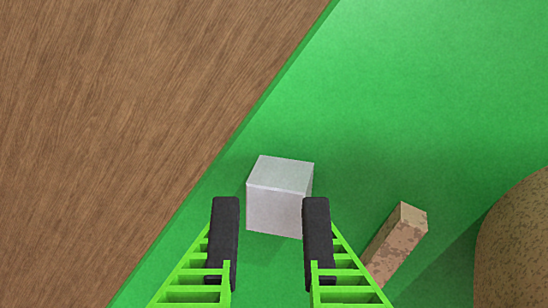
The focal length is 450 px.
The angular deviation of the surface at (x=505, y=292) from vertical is 5 deg.
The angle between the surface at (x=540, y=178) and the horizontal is 80 deg.
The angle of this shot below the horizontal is 57 deg.
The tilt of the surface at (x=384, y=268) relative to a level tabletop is 0 deg.
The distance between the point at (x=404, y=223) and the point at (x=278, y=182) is 5.1cm.
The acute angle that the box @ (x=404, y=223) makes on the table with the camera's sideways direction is 69 deg.
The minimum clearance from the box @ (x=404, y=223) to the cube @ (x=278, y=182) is 3.1cm.
